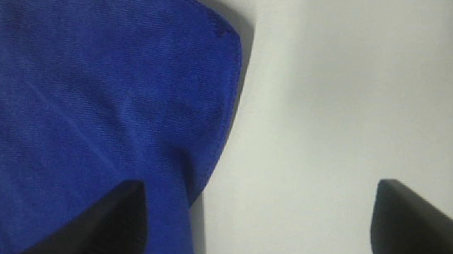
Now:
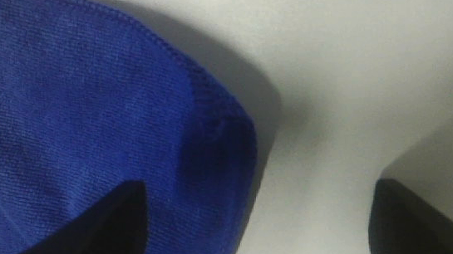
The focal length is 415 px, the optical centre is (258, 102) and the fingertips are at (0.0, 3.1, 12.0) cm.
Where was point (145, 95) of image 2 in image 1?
[173, 35]
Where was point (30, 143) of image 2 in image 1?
[92, 77]
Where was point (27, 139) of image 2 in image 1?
[90, 74]
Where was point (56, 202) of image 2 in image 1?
[111, 112]
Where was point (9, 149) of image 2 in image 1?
[80, 81]
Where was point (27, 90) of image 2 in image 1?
[93, 40]
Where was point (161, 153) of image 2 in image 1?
[183, 72]
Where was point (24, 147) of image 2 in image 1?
[89, 80]
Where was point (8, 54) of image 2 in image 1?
[82, 18]
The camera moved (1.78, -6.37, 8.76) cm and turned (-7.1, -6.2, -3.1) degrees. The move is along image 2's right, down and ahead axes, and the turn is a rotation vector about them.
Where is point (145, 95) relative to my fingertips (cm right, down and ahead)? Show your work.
Match in image 1: (173, 35)
Lens distortion: small
Without the rotation = (173, 35) rotated by (7.1, 6.2, 3.1) degrees = (222, -21)
Parallax in y = -21 - 95 = -116 px
Pixels from centre = -21 - 102 = -123 px
Depth = (focal length * move down - pixels from centre * move ahead) / parallax = (415 * (-6.37) - (-123) * 8.76) / (-116) = (-2643.55 - (-1077.48)) / (-116) = -1566.07 / (-116) = 13.5 cm
Right of the camera = (x - centre x) * depth / focal length = (145 - 258) * 13.5 / 415 = -3.7 cm
Down from the camera = (y - centre y) * depth / focal length = (95 - 102) * 13.5 / 415 = -0.2 cm
Offset = (right, down, depth) - fingertips = (-3.7, -0.2, 13.5) - (0.0, 3.1, 12.0) = (-3.7, -3.3, 1.5) cm
Between the fingers? no
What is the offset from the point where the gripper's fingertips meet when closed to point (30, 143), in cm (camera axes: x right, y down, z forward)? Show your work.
Match in image 1: (92, 77)
Lens distortion: small
Without the rotation = (92, 77) rotated by (7.1, 6.2, 3.1) degrees = (143, 19)
Parallax in y = 19 - 143 = -124 px
Pixels from centre = 19 - 102 = -83 px
Depth = (focal length * move down - pixels from centre * move ahead) / parallax = (415 * (-6.37) - (-83) * 8.76) / (-124) = (-2643.55 - (-727.08)) / (-124) = -1916.47 / (-124) = 15.5 cm
Right of the camera = (x - centre x) * depth / focal length = (30 - 258) * 15.5 / 415 = -8.5 cm
Down from the camera = (y - centre y) * depth / focal length = (143 - 102) * 15.5 / 415 = 1.5 cm
Offset = (right, down, depth) - fingertips = (-8.5, 1.5, 15.5) - (0.0, 3.1, 12.0) = (-8.5, -1.6, 3.5) cm
Between the fingers? no
